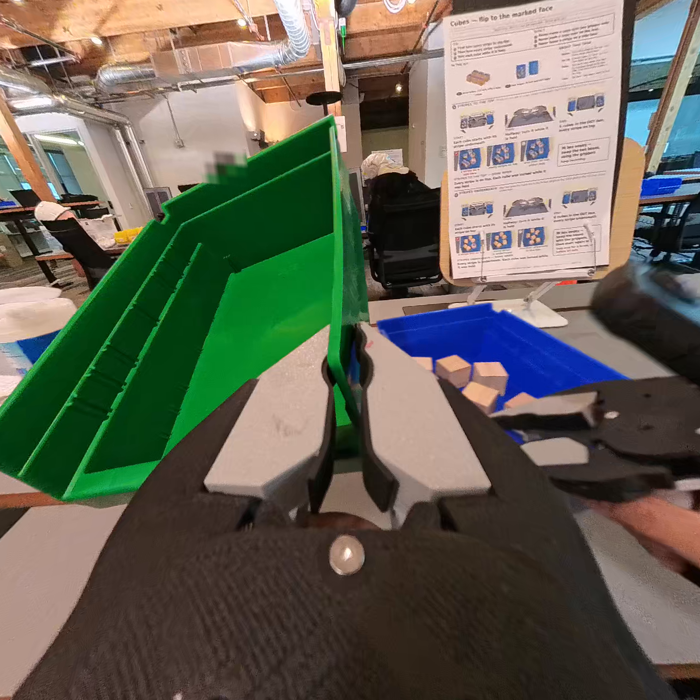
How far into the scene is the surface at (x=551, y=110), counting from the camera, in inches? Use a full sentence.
The distance from the camera to the surface at (x=551, y=110) is 19.8in.

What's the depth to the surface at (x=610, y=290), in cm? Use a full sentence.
Measured from the camera, the surface at (x=610, y=290) is 13.9cm away.

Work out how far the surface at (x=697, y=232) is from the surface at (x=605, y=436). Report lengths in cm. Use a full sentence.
Taking depth into account, the surface at (x=697, y=232) and the surface at (x=605, y=436) are 353.5cm apart.

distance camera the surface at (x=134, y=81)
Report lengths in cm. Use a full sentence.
The estimated depth of the surface at (x=134, y=81) from the camera is 437.1cm.

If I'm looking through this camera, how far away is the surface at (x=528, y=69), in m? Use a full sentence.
Looking through the camera, the surface at (x=528, y=69) is about 0.498m away.

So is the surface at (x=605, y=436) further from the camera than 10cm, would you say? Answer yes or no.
Yes

